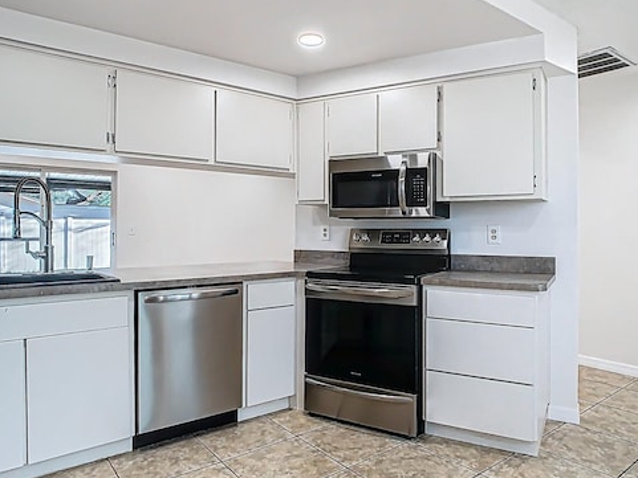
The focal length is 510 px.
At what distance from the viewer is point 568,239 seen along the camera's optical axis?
9.52 ft

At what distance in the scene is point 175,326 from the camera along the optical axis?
272 cm

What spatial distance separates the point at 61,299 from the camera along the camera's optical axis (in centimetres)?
241

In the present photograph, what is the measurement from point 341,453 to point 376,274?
981 millimetres

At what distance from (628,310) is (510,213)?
5.34ft

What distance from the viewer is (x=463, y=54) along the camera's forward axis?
113 inches

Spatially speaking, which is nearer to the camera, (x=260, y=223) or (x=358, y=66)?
(x=358, y=66)

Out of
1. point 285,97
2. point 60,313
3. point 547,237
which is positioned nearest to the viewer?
point 60,313

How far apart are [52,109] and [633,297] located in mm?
4093

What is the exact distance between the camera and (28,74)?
2.59m

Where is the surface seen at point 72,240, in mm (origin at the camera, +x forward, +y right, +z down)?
(4093, -1919, 12)

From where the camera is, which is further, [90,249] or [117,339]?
[90,249]

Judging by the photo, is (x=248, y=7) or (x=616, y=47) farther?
(x=616, y=47)

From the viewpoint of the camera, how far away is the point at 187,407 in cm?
278

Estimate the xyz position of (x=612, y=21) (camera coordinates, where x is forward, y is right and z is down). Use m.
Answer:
(2.79, 1.66, -1.23)

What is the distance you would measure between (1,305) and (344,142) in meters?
2.09

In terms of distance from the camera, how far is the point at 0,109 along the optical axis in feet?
8.29

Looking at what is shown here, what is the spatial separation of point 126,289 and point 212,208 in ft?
4.52

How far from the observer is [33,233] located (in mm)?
4016

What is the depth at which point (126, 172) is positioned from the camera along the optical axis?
3.77 meters

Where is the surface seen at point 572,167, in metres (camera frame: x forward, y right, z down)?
(2.89, 1.49, -0.42)

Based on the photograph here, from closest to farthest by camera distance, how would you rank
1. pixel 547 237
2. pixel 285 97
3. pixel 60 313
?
pixel 60 313 < pixel 547 237 < pixel 285 97

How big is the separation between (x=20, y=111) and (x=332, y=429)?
2.32m
